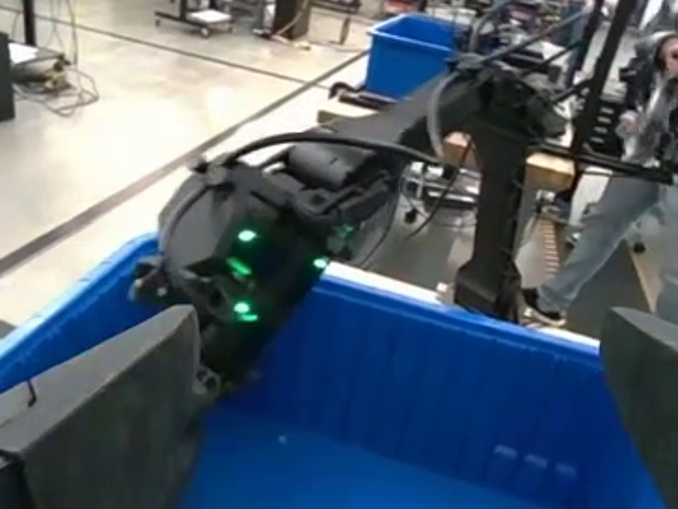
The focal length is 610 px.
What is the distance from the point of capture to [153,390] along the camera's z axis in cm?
8.6

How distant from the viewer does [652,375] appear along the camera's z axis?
9.1 cm

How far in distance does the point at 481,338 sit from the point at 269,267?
27.1cm

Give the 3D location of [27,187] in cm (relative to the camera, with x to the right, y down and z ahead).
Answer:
(-144.7, -31.3, 283.0)

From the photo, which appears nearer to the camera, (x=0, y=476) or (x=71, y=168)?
(x=0, y=476)

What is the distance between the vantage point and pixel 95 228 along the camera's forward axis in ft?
8.578

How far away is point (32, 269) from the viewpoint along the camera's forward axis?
231.1 cm

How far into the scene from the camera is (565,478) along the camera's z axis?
60.3 cm

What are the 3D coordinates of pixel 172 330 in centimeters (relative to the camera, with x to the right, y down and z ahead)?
(-2.5, 1.2, 9.3)

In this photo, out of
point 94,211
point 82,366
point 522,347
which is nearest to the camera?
point 82,366

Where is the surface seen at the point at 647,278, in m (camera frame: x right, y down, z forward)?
(1.571, 0.123, 3.013)

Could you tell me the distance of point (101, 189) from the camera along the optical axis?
9.651 feet

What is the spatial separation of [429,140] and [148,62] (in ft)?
16.065

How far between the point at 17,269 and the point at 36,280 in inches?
4.10

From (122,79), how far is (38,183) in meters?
1.811

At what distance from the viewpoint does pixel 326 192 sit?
39.7cm

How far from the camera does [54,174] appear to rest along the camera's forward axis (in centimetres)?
300.1

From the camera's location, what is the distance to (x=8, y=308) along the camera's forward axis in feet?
6.908

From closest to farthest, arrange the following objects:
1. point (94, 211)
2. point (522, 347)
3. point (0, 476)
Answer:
point (0, 476)
point (522, 347)
point (94, 211)

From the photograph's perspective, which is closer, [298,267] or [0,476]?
[0,476]

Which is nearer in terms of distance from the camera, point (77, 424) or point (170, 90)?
point (77, 424)

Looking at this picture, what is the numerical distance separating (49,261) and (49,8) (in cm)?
340.3
